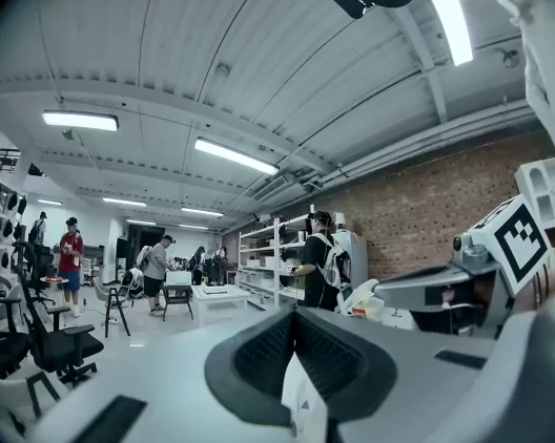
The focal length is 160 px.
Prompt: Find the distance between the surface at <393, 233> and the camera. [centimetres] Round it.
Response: Approximately 185 centimetres.

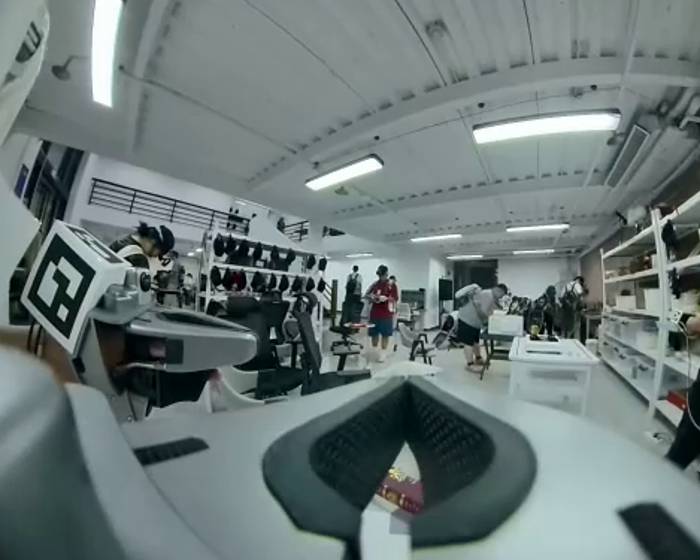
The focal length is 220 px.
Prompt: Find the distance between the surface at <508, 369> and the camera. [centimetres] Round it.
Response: Approximately 283 centimetres.

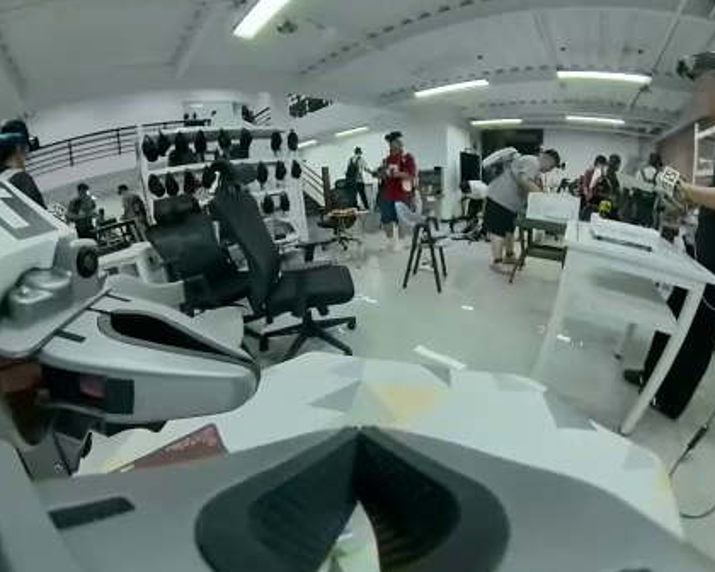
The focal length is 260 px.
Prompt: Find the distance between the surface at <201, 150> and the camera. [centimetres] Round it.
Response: Approximately 252 centimetres.

